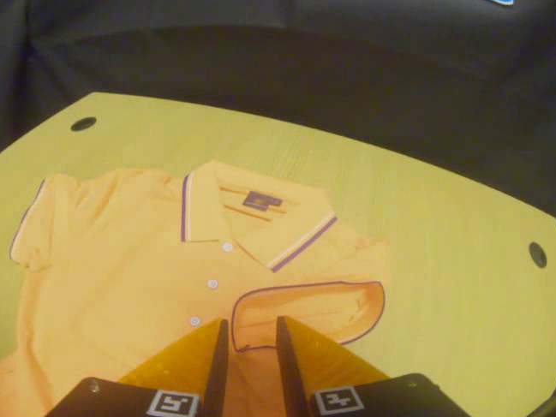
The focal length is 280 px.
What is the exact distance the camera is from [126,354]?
0.161 meters

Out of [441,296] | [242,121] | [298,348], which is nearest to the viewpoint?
[298,348]

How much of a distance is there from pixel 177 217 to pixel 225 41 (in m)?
0.352

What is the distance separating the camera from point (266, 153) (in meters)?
0.392

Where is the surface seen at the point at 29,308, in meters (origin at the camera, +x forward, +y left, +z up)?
(0.161, 0.230, -0.111)

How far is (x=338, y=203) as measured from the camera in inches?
13.01

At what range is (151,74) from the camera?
46.3cm

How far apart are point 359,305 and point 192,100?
0.504m

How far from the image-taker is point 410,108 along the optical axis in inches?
14.91

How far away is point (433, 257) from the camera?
280 mm

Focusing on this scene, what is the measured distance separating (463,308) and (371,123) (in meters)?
0.346

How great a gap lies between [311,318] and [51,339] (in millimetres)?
226

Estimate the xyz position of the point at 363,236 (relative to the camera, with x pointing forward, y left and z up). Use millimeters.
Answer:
(293, -96, -35)

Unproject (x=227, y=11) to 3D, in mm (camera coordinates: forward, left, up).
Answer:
(335, 71, 368)

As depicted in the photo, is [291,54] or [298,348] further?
[291,54]

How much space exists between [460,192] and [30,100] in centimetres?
101.8

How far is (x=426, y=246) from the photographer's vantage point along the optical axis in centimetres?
29.2

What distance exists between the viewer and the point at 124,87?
49.7 cm

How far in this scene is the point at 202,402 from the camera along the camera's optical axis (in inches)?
2.55

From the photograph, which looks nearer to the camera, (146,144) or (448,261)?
(448,261)

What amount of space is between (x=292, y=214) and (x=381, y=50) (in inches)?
12.19

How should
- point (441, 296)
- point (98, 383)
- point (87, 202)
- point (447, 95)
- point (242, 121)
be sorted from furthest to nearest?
point (242, 121), point (447, 95), point (87, 202), point (441, 296), point (98, 383)

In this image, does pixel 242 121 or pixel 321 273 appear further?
pixel 242 121
